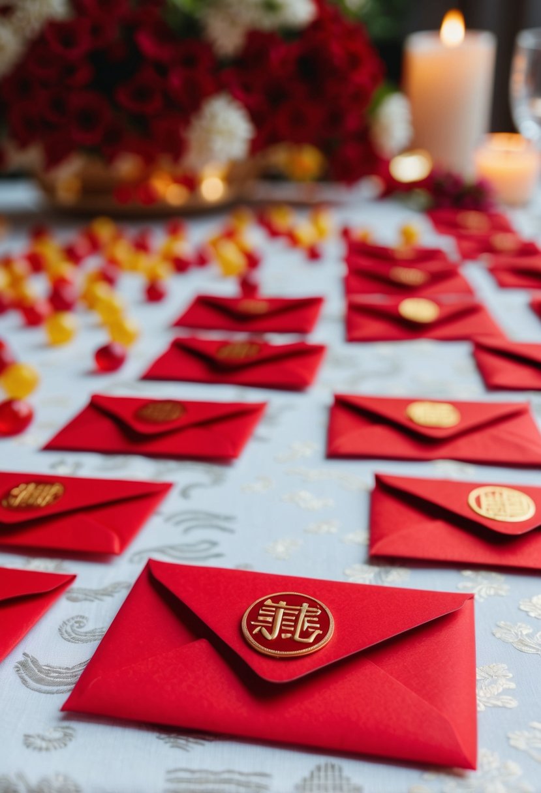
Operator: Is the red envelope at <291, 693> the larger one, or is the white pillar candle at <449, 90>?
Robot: the white pillar candle
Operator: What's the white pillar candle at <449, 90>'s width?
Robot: 77 millimeters
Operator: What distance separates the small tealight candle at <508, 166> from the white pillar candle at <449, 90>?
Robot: 131 millimeters
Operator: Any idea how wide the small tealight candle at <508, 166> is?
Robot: 49 millimeters
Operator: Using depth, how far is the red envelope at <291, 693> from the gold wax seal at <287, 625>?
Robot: 25 millimeters
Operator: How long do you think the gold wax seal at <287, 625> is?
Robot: 29 millimeters
